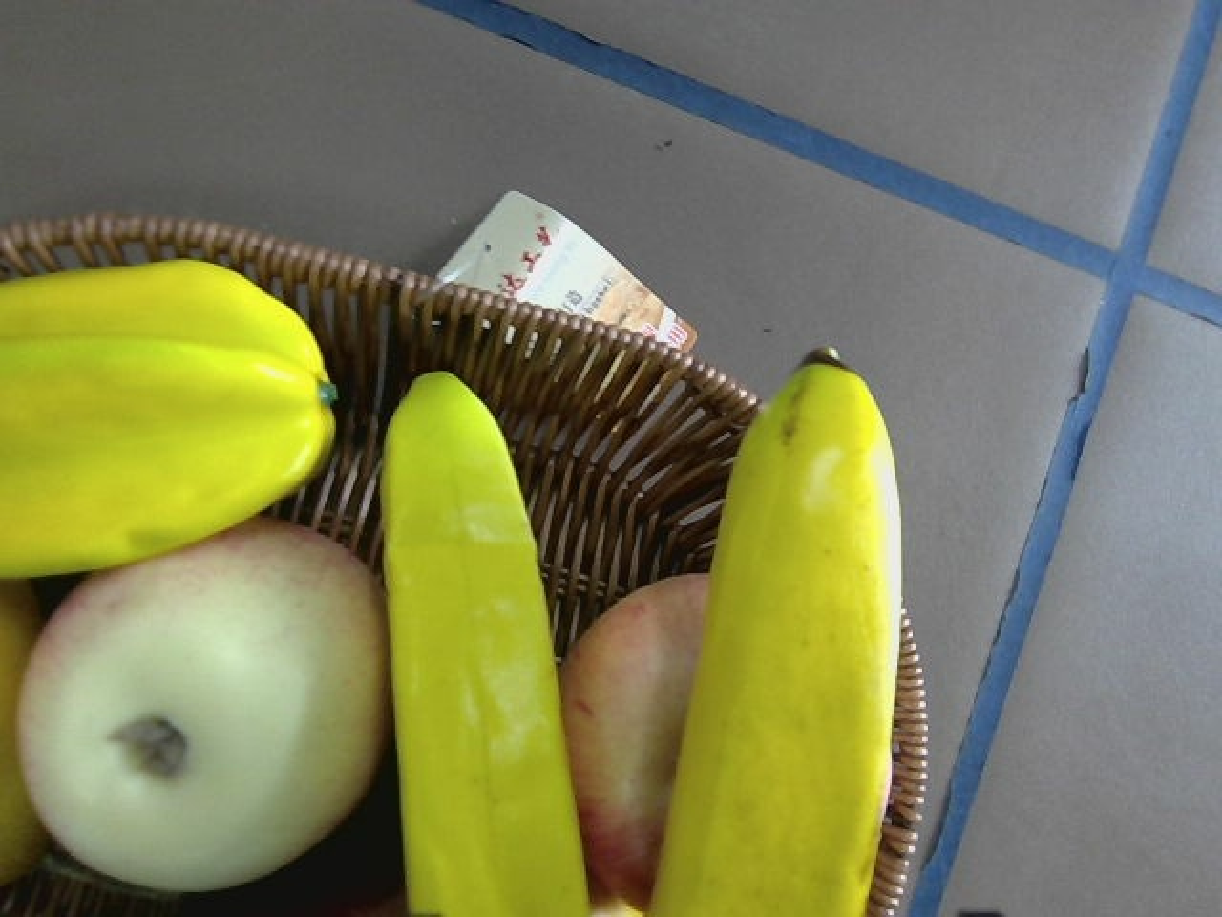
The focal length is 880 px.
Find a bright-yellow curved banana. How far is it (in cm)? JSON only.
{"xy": [778, 801], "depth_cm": 15.5}
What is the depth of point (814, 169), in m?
0.276
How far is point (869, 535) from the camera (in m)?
0.163
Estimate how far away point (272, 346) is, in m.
0.190
